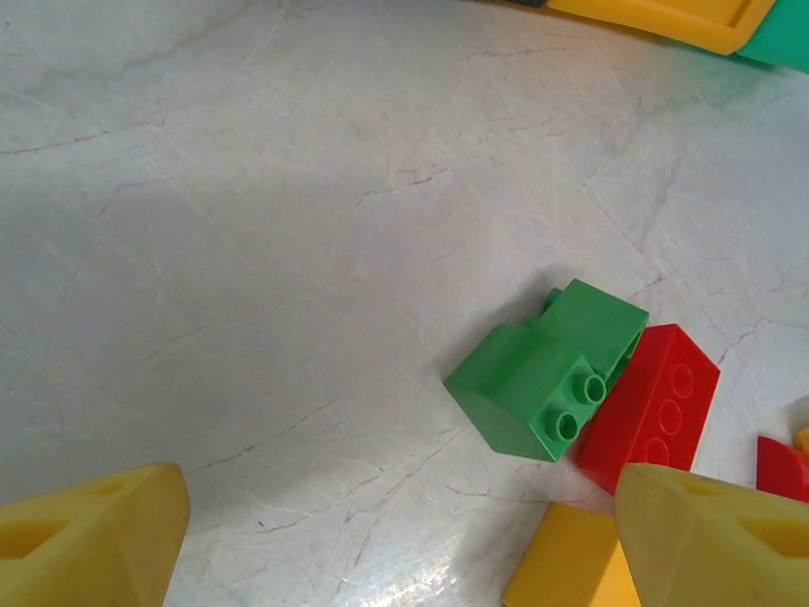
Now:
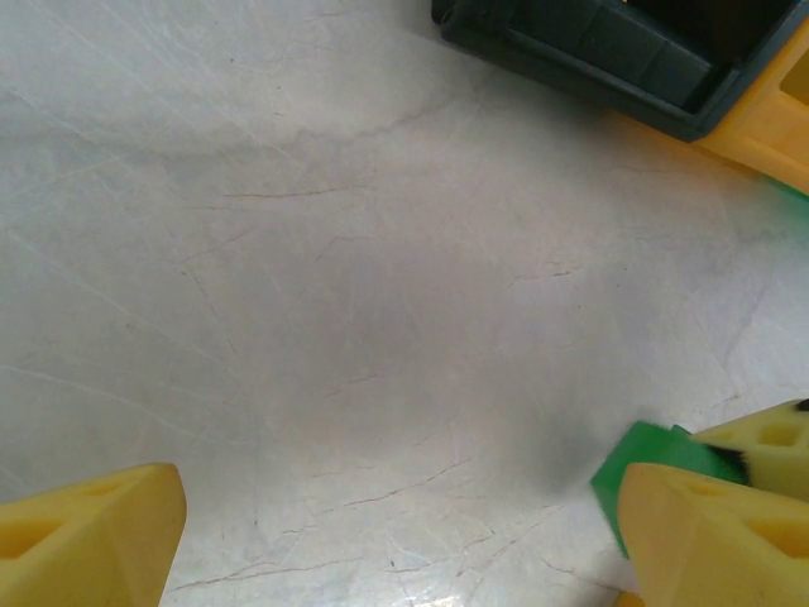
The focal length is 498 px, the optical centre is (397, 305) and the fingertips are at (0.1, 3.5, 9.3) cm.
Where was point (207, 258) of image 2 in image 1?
out of view
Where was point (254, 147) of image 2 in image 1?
out of view
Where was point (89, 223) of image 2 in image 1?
out of view
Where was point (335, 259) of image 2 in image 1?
[125, 209]
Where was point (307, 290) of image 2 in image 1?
[95, 248]
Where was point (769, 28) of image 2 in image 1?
out of view
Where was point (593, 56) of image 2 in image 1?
out of view
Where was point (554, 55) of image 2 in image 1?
out of view
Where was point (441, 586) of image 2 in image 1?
[327, 536]
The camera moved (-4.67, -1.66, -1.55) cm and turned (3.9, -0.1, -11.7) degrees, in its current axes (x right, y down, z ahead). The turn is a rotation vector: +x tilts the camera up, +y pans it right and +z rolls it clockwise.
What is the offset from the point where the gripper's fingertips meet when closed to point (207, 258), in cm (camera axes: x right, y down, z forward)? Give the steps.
Same point in image 1: out of view, so can't triangulate
Estimated depth ≈ 12.8 cm
Right of the camera = (x - centre x) * depth / focal length = (207 - 397) * 12.8 / 498 = -4.9 cm
Down from the camera = (y - centre y) * depth / focal length = (258 - 305) * 12.8 / 498 = -1.2 cm
Offset = (right, down, depth) - fingertips = (-4.9, -1.2, 12.8) - (0.1, 3.5, 9.3) = (-5.0, -4.7, 3.5) cm
Is that point where the fingertips would close? no
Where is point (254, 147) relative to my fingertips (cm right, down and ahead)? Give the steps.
Same point in image 1: out of view, so can't triangulate
Estimated depth ≈ 13.7 cm
Right of the camera = (x - centre x) * depth / focal length = (254 - 397) * 13.7 / 498 = -3.9 cm
Down from the camera = (y - centre y) * depth / focal length = (147 - 305) * 13.7 / 498 = -4.3 cm
Offset = (right, down, depth) - fingertips = (-3.9, -4.3, 13.7) - (0.1, 3.5, 9.3) = (-4.0, -7.8, 4.4) cm
Is that point where the fingertips would close? no
